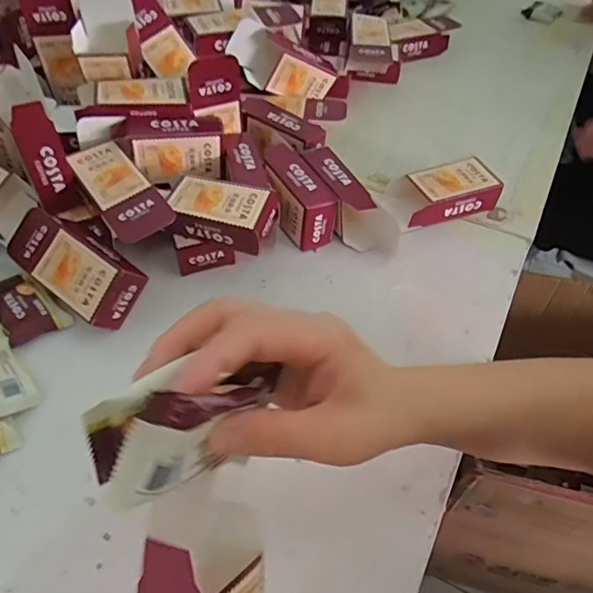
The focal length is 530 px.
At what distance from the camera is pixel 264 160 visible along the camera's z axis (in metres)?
0.565

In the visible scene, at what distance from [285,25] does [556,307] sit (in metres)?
0.615

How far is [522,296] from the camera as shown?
0.894m

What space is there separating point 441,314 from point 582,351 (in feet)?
1.770

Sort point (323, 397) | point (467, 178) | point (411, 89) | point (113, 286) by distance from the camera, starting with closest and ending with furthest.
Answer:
point (323, 397) < point (113, 286) < point (467, 178) < point (411, 89)

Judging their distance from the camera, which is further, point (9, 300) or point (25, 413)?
point (9, 300)

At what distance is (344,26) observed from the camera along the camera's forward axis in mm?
778

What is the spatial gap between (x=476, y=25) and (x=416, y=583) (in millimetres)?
885

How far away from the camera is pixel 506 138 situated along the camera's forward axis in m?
0.912

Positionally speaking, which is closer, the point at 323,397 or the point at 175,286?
the point at 323,397

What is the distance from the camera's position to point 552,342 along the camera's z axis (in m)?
0.920

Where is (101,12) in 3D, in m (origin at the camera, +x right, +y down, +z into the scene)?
(-0.200, -0.291, 0.546)

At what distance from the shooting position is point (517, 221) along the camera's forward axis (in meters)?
0.589

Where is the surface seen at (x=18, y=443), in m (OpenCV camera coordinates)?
(-0.212, 0.112, 0.405)

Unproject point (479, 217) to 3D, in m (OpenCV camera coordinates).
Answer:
(0.203, -0.087, 0.588)

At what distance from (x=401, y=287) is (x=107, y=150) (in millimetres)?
321

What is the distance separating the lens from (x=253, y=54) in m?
0.661

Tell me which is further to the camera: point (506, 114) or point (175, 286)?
point (506, 114)

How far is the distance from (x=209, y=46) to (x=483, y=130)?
19.71 inches

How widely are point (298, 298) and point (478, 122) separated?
601 millimetres

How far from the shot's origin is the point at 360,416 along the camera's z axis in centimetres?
23.3

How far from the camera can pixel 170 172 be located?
558mm

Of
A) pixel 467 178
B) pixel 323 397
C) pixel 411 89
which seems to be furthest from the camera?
pixel 411 89
